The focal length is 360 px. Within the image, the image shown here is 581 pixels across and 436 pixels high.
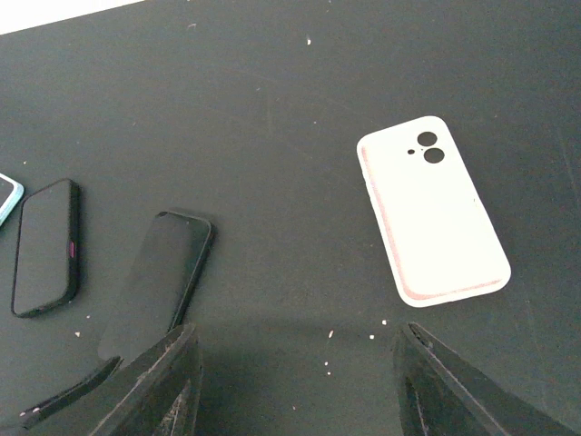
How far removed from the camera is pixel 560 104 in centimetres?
28.1

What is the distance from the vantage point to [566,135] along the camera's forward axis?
27.0 centimetres

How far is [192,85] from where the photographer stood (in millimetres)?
424

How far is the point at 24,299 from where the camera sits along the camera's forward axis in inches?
14.42

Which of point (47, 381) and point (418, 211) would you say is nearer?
point (418, 211)

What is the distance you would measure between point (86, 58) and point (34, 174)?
7.66 inches

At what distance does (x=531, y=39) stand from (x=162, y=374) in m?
0.390

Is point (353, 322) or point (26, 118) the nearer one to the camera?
point (353, 322)

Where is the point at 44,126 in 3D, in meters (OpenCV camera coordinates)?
(-0.335, -0.128, 0.487)

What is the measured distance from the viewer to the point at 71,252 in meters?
0.370

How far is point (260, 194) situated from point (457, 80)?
0.206 metres

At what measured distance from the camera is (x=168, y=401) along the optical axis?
0.245 feet

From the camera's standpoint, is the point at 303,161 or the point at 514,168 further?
the point at 303,161

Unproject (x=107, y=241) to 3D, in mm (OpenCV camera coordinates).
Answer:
(-188, 23, 371)

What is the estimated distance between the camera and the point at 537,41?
0.308 metres

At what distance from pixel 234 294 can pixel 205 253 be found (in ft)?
0.162

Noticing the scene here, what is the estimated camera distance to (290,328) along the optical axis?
0.914ft
